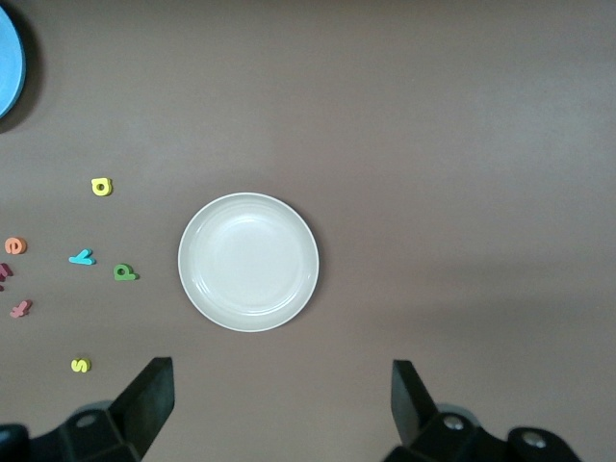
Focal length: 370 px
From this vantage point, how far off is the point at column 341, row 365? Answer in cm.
roughly 55.6 centimeters
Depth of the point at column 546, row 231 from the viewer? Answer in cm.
roughly 52.2 centimeters
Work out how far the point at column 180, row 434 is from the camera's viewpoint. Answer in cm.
roughly 58.1 centimeters
